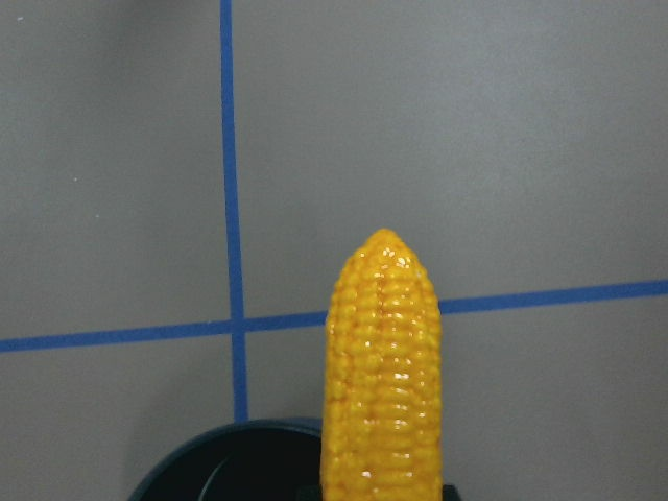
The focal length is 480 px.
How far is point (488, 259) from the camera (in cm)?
33.3
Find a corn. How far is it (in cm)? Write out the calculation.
Position in the image: (381, 423)
Edge pixels: (326, 365), (439, 365)
Span in pixels = 439 − 326 = 113 px
True span ≈ 4.1 cm
Distance = focal length × true span / span in pixels = 480 × 4.1 / 113 = 17.4 cm
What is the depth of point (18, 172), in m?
0.41
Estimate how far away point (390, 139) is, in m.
0.36
